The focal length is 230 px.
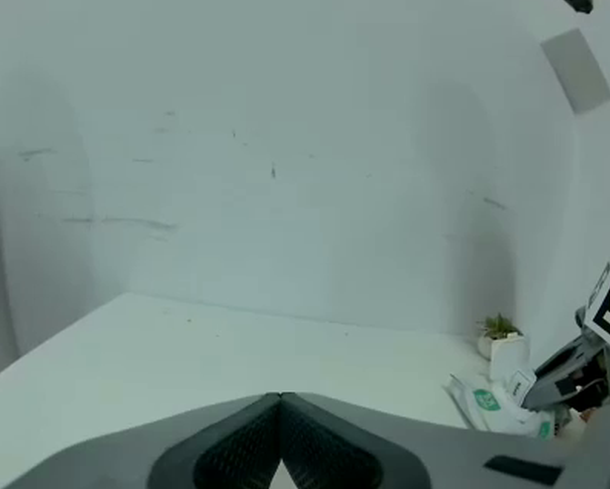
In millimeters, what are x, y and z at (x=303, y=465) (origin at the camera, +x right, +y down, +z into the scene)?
(2, 91, 71)

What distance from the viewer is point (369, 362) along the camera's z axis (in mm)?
317

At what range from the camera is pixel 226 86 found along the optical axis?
354mm

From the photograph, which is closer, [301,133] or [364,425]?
[364,425]

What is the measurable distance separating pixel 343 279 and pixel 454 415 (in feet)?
0.891

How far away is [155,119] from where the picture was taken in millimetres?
341

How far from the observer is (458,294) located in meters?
0.452

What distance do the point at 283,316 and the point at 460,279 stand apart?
14.70 inches

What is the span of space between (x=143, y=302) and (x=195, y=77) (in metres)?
0.410

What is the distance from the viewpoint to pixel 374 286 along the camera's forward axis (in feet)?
1.397

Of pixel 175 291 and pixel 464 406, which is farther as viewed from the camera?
pixel 175 291

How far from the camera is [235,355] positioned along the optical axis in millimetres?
268

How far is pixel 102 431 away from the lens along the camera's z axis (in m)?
0.109

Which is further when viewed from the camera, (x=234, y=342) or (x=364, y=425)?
(x=234, y=342)

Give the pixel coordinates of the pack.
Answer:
(493, 405)

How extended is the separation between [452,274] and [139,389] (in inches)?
21.76

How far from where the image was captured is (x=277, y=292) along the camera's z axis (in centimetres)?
40.3

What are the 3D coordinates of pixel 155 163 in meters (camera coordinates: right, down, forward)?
(-0.252, -0.149, 0.350)
